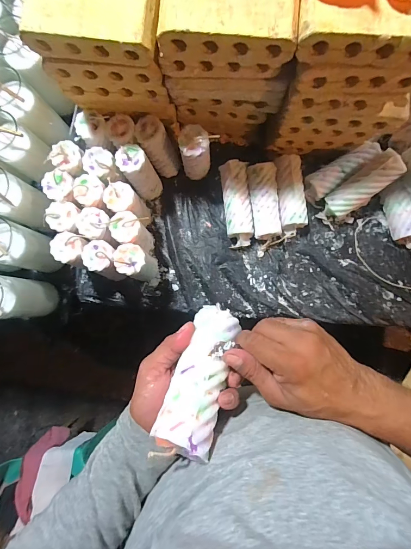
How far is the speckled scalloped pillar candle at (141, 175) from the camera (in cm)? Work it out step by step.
Opposite edges: (121, 146), (157, 198)
True size ≈ 12.0 cm
Size in pixels = √((157 − 121)² + (198 − 146)²) = 63 px
Focal length ≈ 310 px
Depth = focal length × true size ÷ size in pixels = 310 × 12.0 ÷ 63 = 59.0 cm
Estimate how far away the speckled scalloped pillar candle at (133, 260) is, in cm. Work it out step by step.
Opposite edges: (113, 255), (159, 271)
True size ≈ 9.0 cm
Size in pixels = √((159 − 113)² + (271 − 255)²) = 49 px
Depth = focal length × true size ÷ size in pixels = 310 × 9.0 ÷ 49 = 56.9 cm
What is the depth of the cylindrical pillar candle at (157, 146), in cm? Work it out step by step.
Opposite edges: (142, 117), (172, 177)
True size ≈ 12.8 cm
Size in pixels = √((172 − 142)² + (177 − 117)²) = 67 px
Depth = focal length × true size ÷ size in pixels = 310 × 12.8 ÷ 67 = 59.2 cm
